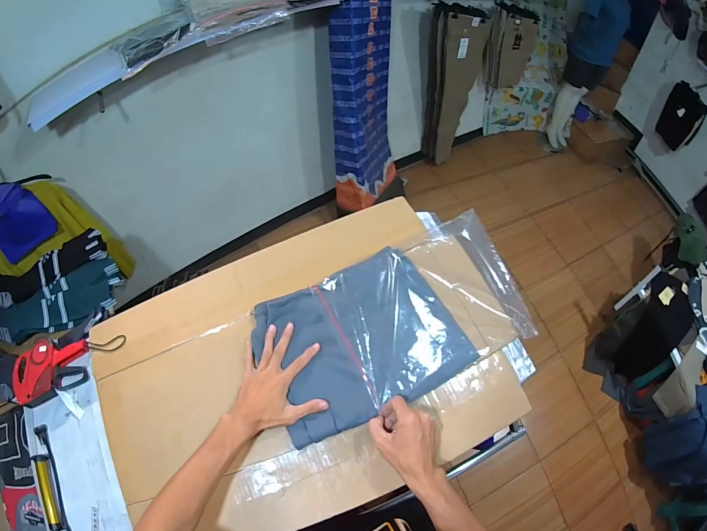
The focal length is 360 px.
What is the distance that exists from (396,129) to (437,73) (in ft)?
1.330

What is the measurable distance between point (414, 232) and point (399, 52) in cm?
143.6

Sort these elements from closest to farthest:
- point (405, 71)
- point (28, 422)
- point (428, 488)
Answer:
point (428, 488) < point (28, 422) < point (405, 71)

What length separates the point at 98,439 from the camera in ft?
1.655

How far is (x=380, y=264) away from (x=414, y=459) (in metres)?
0.333

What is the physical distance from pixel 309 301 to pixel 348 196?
48.43 inches

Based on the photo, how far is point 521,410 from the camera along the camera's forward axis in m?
0.559

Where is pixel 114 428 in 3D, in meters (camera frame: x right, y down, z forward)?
(-0.442, 0.293, 0.511)

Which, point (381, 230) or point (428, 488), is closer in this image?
point (428, 488)

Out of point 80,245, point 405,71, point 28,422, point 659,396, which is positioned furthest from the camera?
point 405,71

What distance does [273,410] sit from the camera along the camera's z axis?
0.516 m

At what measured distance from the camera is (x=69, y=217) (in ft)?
3.542

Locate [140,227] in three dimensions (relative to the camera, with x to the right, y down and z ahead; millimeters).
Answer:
(-1009, -207, 1514)

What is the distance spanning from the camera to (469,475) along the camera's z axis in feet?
4.329

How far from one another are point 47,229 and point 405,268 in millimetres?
1286

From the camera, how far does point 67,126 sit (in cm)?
104.0

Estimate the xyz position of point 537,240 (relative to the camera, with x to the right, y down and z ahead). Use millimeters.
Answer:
(1065, -168, 1902)

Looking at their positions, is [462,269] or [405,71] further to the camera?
[405,71]

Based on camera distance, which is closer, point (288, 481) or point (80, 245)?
point (288, 481)

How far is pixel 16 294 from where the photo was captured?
2.338 feet

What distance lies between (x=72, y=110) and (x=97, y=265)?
73.8 cm

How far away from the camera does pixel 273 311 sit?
0.612 meters

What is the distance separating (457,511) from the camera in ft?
1.303
